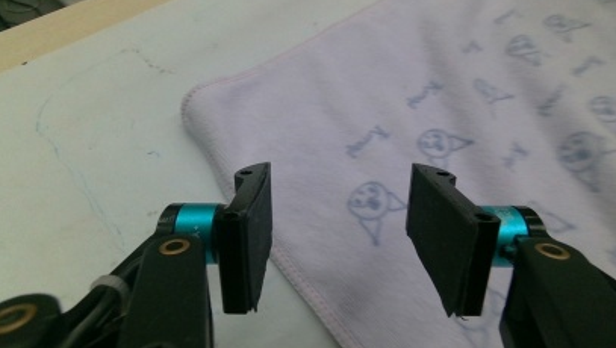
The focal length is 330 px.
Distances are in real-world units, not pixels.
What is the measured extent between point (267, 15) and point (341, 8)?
0.054 metres

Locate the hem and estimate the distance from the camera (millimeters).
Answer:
(306, 283), 140 millimeters

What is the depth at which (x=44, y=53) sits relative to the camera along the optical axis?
0.714ft

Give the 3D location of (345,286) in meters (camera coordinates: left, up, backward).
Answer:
(-0.016, -0.048, -0.139)

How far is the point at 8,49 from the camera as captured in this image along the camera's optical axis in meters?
0.226

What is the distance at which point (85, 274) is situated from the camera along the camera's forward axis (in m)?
0.140

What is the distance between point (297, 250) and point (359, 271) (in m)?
0.029

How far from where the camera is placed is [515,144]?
0.179m

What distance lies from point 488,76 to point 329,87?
10.1 cm

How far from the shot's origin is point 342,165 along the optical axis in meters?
0.170

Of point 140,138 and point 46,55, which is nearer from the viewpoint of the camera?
point 140,138

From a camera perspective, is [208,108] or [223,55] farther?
[223,55]

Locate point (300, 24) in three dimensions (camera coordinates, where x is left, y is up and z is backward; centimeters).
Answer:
(0.5, 10.4, -22.9)

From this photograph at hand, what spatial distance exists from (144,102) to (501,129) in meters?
0.205

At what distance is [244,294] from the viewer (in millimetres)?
75

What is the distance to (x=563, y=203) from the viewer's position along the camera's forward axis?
0.528 ft

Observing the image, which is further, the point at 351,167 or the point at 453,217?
the point at 351,167

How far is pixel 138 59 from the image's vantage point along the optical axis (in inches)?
8.25
